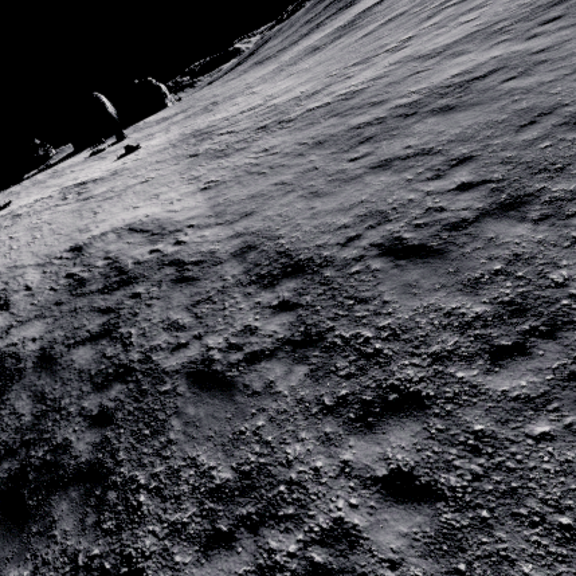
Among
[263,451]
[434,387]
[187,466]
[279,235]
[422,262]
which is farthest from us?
[279,235]

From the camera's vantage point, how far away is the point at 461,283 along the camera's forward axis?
6.51 metres

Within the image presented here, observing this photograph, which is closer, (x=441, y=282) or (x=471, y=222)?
(x=441, y=282)

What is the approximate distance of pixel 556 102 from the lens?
905 cm

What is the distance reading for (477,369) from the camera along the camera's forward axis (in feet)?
17.4

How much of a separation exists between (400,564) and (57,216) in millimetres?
22951

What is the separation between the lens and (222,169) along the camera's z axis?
683 inches

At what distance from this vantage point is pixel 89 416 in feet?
26.9

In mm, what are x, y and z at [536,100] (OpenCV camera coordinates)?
(5266, -4024, 9551)

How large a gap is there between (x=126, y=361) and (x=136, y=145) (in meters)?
31.6

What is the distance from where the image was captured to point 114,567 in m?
5.53

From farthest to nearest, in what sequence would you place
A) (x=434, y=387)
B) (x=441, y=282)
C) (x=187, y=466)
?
(x=441, y=282)
(x=187, y=466)
(x=434, y=387)

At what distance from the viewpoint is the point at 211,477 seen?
5.94m

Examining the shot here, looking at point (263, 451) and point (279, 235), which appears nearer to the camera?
point (263, 451)

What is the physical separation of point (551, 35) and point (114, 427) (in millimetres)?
14448

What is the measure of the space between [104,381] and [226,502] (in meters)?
4.58

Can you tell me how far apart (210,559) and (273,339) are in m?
3.50

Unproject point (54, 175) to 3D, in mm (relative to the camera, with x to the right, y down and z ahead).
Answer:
(-25985, -12504, 45771)

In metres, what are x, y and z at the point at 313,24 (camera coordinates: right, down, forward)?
(3.62, -39.80, 65.03)

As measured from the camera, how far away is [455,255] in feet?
23.0

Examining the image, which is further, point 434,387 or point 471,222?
point 471,222

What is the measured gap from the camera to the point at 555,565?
367cm

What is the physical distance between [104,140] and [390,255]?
204 ft
